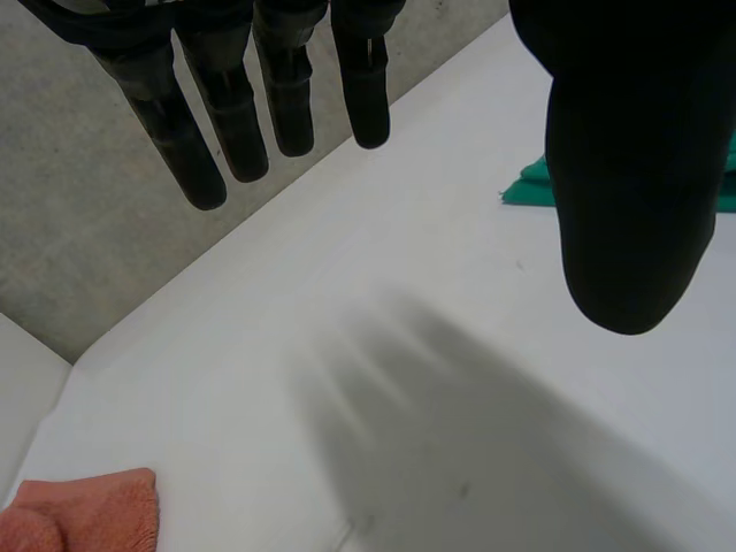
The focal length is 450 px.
Is the point at [658, 380] more distant from the camera than 40 centimetres? No.
How far from the camera would you say the point at [275, 313] is? It's roughly 40.4 centimetres from the lens.
i need the depth for the point at [181, 408] 37.2 centimetres, roughly.
depth from camera for the point at [37, 276] The camera is 60.4 centimetres from the point at [37, 276].
Is the point at [258, 472] nearer the camera than the point at [694, 404], or is it the reverse? The point at [694, 404] sits closer.
Give me the depth of the point at [607, 505]. 17.5 centimetres, roughly.
What's the length of the vector from the point at [181, 408] to the point at [658, 380]? 33.8 centimetres
